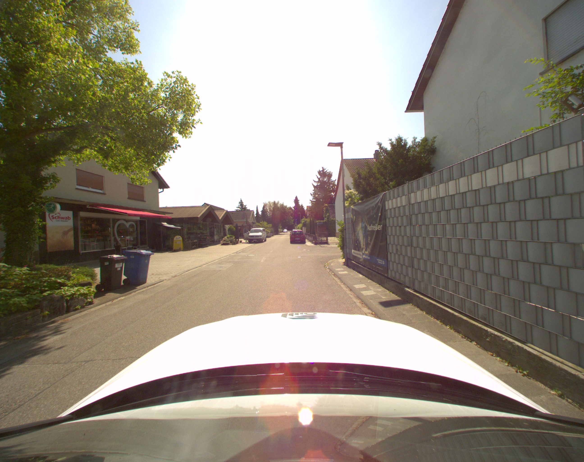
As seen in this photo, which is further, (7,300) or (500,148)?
(7,300)

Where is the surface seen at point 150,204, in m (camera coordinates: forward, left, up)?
(20.04, 13.39, 2.29)

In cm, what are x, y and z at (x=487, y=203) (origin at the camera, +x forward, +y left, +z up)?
(254, -223, 30)

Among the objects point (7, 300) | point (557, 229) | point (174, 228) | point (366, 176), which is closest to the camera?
point (557, 229)

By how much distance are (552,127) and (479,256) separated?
1.45 metres

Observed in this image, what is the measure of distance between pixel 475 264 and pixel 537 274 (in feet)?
2.23

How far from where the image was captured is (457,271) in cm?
308

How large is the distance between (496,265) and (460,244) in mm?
559

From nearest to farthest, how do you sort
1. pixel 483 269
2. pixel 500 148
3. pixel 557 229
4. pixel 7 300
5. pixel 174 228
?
pixel 557 229 < pixel 500 148 < pixel 483 269 < pixel 7 300 < pixel 174 228

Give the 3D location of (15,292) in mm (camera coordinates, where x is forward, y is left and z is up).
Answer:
(3990, 5117, -1139)

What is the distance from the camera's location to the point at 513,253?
2276 mm

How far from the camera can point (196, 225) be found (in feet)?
91.8

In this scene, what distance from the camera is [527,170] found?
83.0 inches

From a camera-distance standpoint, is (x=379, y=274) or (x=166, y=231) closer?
(x=379, y=274)

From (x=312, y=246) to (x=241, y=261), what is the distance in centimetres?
870

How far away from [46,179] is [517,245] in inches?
460

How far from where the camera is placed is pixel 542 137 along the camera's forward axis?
1972 mm

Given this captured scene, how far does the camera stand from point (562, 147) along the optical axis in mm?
1842

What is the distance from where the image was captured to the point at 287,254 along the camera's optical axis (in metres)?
13.8

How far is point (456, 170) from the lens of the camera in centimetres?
298

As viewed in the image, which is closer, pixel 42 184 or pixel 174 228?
pixel 42 184

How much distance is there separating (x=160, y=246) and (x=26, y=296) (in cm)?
1908

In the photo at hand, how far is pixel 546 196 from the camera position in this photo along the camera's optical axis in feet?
6.44
